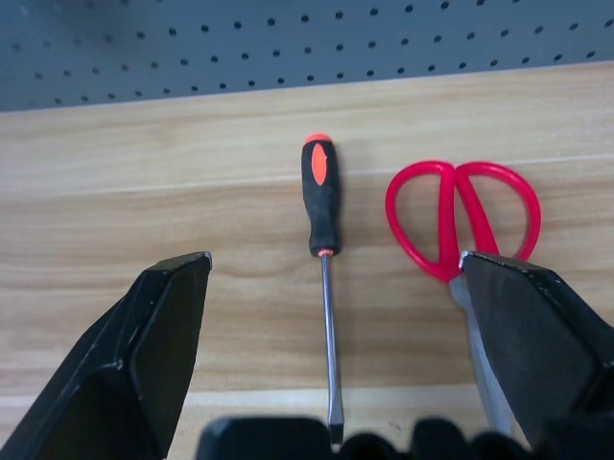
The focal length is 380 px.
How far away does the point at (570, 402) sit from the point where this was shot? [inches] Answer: 2.5
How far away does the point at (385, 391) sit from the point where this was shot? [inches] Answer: 7.0
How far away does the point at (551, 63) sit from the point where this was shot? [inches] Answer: 10.9
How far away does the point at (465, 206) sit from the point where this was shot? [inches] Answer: 8.6
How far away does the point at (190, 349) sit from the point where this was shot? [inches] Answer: 3.4
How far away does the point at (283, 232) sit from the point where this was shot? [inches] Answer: 9.0
